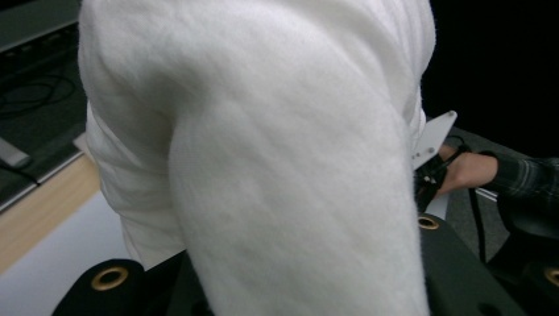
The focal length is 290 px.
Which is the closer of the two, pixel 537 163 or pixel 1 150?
pixel 537 163

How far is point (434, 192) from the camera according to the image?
0.42 metres

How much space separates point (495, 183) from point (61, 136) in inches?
65.67

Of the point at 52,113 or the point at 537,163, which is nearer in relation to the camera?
the point at 537,163

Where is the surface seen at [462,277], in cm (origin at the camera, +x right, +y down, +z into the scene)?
(4.0, 2.6, 6.2)

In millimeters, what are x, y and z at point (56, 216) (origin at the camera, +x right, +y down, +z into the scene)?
(-337, 88, 427)

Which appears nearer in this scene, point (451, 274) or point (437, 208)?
point (451, 274)

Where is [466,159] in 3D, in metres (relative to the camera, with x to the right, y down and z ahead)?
(0.294, 0.003, 0.448)

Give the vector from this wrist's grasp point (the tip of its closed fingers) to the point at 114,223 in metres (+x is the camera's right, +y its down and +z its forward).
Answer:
(-0.250, 0.087, 0.299)

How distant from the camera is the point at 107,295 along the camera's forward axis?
0.06 metres

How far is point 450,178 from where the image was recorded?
441 millimetres

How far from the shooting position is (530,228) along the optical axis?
46.2 cm

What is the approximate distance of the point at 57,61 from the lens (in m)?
1.70

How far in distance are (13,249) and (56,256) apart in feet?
0.23

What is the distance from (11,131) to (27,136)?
0.283 feet

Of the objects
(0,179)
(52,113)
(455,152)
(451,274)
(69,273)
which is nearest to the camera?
(451,274)

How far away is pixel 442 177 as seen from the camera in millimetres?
425

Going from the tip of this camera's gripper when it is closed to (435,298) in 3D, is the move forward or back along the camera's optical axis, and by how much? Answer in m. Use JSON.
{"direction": "back", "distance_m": 0.055}

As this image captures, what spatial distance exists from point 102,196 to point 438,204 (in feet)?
1.80

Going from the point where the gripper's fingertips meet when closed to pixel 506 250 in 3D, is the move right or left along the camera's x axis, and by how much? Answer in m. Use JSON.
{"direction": "right", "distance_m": 0.427}

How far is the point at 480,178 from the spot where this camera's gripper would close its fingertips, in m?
0.46

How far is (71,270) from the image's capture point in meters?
0.37

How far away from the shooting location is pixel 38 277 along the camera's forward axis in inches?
14.25

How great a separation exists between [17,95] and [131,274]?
2.00 metres

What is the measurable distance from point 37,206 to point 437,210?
641 mm

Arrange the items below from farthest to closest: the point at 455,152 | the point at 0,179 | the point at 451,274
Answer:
the point at 0,179, the point at 455,152, the point at 451,274

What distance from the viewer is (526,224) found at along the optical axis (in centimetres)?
46.6
